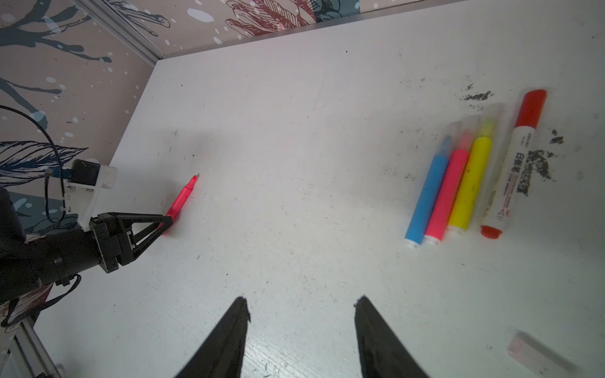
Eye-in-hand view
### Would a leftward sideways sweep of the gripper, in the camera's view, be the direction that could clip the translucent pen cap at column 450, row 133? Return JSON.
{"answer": "no"}

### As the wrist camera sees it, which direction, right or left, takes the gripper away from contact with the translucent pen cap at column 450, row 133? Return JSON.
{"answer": "left"}

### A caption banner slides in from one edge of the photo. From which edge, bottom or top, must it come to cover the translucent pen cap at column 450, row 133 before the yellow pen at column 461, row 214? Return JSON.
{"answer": "top"}

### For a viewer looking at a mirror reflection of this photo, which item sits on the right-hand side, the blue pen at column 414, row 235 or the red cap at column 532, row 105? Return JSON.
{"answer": "the blue pen"}

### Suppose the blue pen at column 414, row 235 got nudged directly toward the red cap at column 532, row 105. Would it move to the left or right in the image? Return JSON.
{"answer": "right"}

